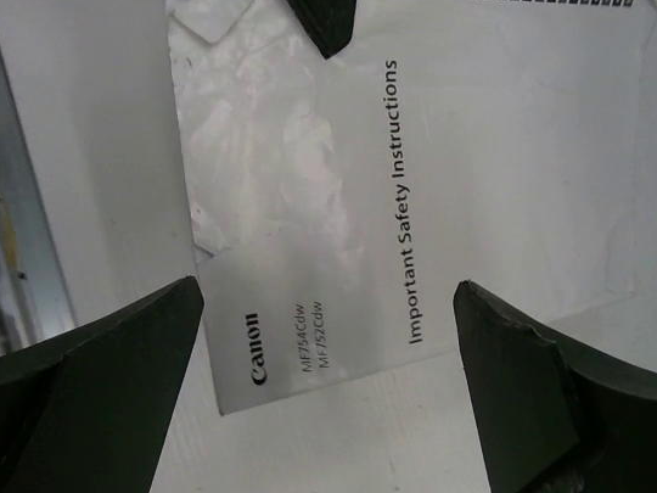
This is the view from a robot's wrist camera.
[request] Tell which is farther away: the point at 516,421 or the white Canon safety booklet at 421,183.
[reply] The white Canon safety booklet at 421,183
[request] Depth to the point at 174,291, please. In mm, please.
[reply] 132 millimeters
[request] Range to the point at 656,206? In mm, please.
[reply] 327 millimeters
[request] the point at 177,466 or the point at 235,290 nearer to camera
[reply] The point at 235,290
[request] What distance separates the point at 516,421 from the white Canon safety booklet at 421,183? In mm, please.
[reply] 141 millimeters
